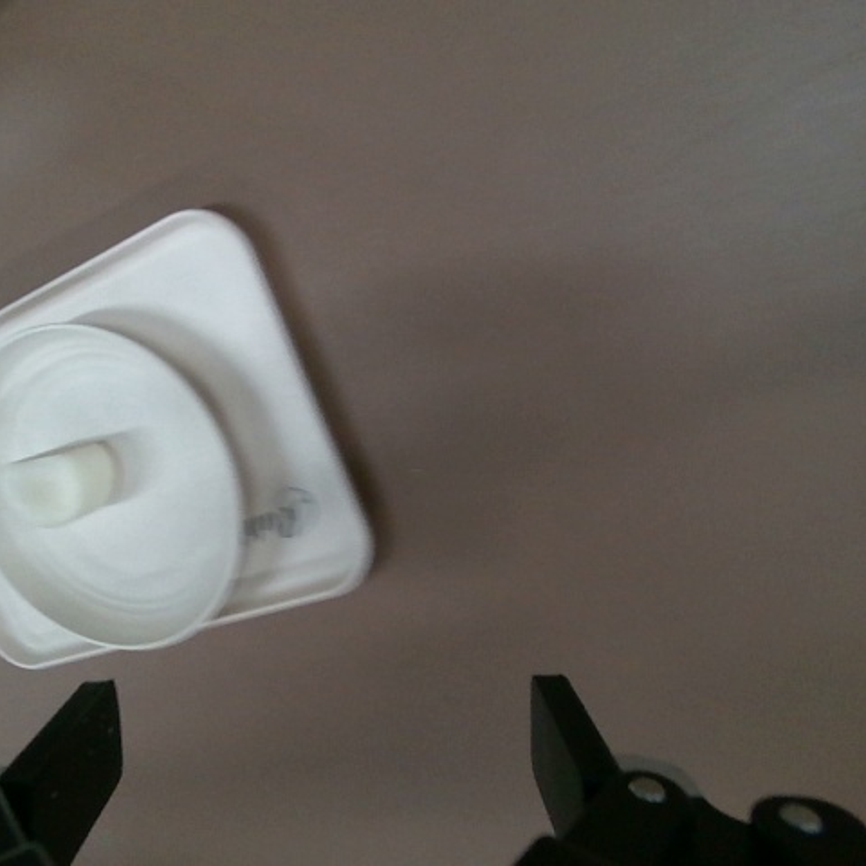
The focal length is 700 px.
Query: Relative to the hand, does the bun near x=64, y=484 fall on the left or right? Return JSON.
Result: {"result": "left"}
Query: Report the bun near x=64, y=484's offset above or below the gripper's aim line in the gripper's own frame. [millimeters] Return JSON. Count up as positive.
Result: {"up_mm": 3}
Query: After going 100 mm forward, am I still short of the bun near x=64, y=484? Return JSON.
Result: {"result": true}
